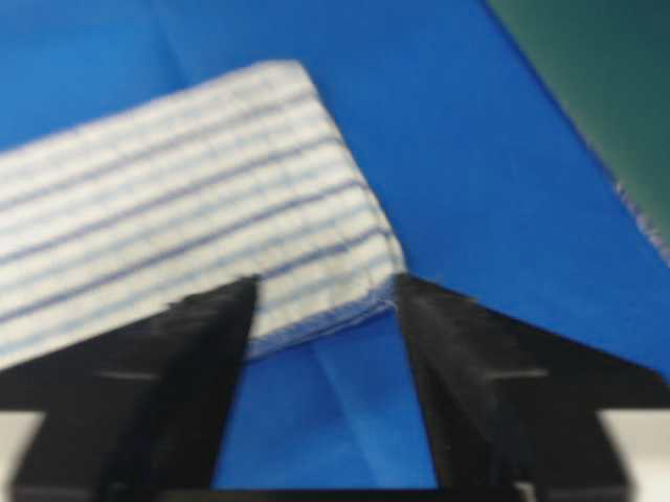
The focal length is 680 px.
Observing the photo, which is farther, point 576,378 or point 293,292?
point 293,292

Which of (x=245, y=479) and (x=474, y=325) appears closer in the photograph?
(x=474, y=325)

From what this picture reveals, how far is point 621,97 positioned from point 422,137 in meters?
0.106

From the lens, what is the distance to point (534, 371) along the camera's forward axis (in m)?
0.088

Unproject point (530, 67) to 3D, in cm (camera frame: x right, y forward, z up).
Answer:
(10.6, 36.0, 10.3)

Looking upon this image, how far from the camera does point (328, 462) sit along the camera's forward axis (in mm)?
274

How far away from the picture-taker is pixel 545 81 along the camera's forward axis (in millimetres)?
355

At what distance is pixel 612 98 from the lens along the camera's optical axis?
35.0 centimetres

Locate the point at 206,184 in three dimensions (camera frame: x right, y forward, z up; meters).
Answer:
(-0.060, 0.331, 0.037)

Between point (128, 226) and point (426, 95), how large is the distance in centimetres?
16.4

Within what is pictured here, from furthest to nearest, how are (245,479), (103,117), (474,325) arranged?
(103,117)
(245,479)
(474,325)

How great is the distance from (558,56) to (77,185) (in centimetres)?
25.7

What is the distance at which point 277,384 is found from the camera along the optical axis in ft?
0.946

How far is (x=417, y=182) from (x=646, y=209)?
0.108 m

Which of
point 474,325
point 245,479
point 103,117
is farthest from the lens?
point 103,117

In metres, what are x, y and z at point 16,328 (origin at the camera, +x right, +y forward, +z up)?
(-0.136, 0.295, -0.030)

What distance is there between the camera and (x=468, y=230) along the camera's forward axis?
318 mm

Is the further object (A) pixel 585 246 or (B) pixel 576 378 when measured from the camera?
(A) pixel 585 246

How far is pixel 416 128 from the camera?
34.5 cm

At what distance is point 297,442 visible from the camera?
10.92 inches

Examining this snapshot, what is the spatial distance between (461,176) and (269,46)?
0.130m

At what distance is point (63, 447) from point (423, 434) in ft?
0.712

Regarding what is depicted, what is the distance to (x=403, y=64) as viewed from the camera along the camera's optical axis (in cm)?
36.3
